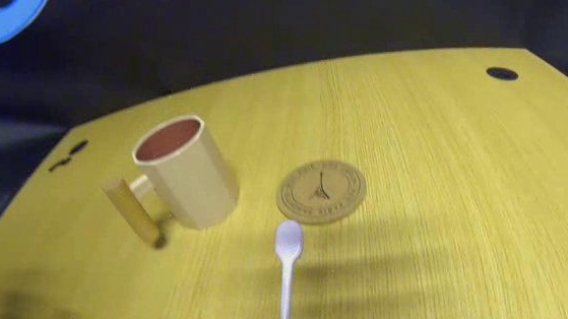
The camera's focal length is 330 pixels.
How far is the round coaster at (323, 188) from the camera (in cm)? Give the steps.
Physical size ≈ 8.8 cm
Opposite edges: (278, 192), (365, 192)
Size in pixels = 365 - 278 = 87 px
Distance from the camera = focal length × physical size / size in pixels = 330 × 8.8 / 87 = 33.4 cm
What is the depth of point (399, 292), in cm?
22.5
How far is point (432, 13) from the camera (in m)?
0.428
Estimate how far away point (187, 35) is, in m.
0.489
